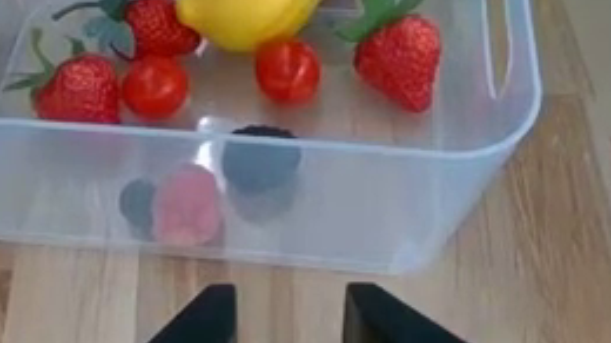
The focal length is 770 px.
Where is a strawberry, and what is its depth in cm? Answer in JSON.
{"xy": [398, 52], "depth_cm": 28.2}
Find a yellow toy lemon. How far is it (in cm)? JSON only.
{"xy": [247, 3], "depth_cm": 27.7}
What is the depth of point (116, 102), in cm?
28.6
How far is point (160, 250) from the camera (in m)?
0.268
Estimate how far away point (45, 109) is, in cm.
28.4
